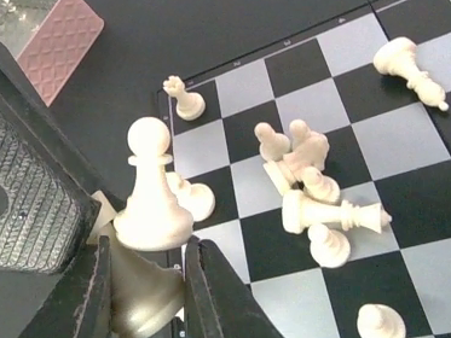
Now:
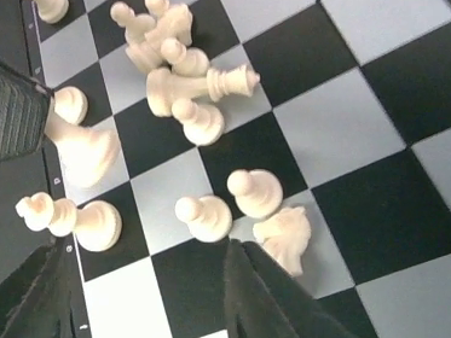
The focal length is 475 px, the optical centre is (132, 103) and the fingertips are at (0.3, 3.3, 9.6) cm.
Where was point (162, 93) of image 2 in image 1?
[297, 214]
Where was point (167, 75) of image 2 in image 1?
[302, 197]
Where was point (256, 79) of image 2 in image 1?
[388, 219]
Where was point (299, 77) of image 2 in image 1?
[429, 226]
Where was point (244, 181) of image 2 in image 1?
[378, 316]
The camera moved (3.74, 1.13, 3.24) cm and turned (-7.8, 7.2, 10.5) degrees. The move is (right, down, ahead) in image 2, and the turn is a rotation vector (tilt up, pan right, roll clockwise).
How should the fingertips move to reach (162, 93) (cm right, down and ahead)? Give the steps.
In image 1: (297, 214)
Lens distortion: small
Without the rotation = (297, 214) rotated by (7.8, -7.2, -10.5) degrees = (241, 120)
Shift in x = 241 - 162 = 79 px
Pixels from centre = 241 - 132 = 109 px
Depth = (focal length * move right - pixels from centre * move ahead) / shift = (475 * 3.74 - 109 * 3.24) / 79 = (1776.5 - 353.16) / 79 = 1423.34 / 79 = 18.0 cm
Right of the camera = (x - centre x) * depth / focal length = (162 - 132) * 18.0 / 475 = 1.1 cm
Down from the camera = (y - centre y) * depth / focal length = (93 - 103) * 18.0 / 475 = -0.4 cm
Offset = (right, down, depth) - fingertips = (1.1, -0.4, 18.0) - (0.3, 3.3, 9.6) = (0.8, -3.7, 8.4) cm
Would closing now pinch that exact spot? no
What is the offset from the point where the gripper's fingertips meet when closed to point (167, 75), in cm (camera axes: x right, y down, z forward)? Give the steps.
In image 1: (302, 197)
Lens distortion: small
Without the rotation = (302, 197) rotated by (7.8, -7.2, -10.5) degrees = (243, 104)
Shift in x = 243 - 167 = 76 px
Pixels from centre = 243 - 132 = 111 px
Depth = (focal length * move right - pixels from centre * move ahead) / shift = (475 * 3.74 - 111 * 3.24) / 76 = (1776.5 - 359.64) / 76 = 1416.86 / 76 = 18.6 cm
Right of the camera = (x - centre x) * depth / focal length = (167 - 132) * 18.6 / 475 = 1.4 cm
Down from the camera = (y - centre y) * depth / focal length = (75 - 103) * 18.6 / 475 = -1.1 cm
Offset = (right, down, depth) - fingertips = (1.4, -1.1, 18.6) - (0.3, 3.3, 9.6) = (1.1, -4.4, 9.0) cm
Would closing now pinch that exact spot? no
